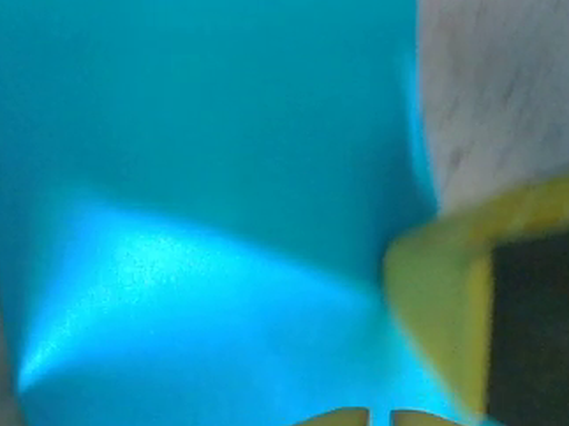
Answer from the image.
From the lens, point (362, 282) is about 0.155 m away.
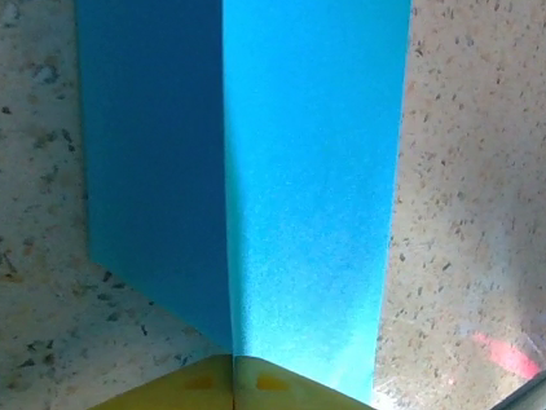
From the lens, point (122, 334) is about 0.109 m away.
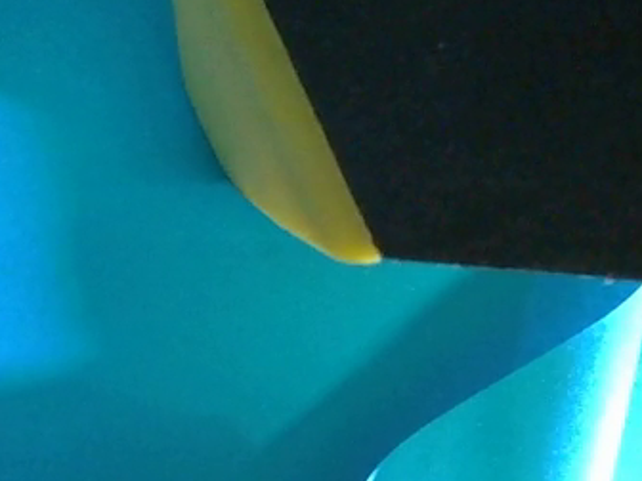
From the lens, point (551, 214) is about 0.052 m away.
